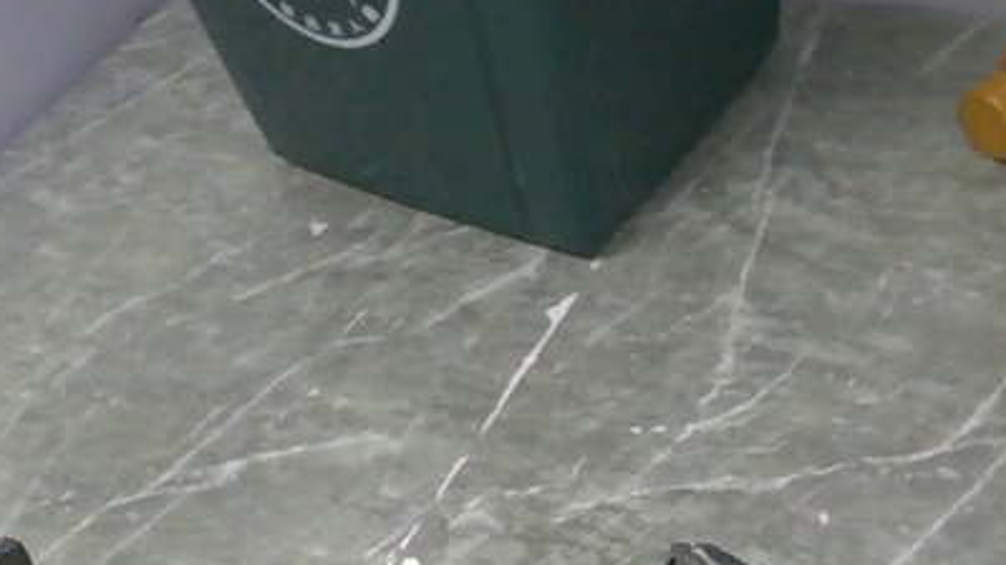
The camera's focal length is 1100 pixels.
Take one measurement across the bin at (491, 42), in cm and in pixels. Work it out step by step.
Physical size ≈ 32.3 cm
Edge pixels: (213, 42), (772, 42)
Size in the image = 772 - 213 = 559 px
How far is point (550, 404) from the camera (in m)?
0.534
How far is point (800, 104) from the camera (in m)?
0.619
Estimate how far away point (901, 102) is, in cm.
59.8
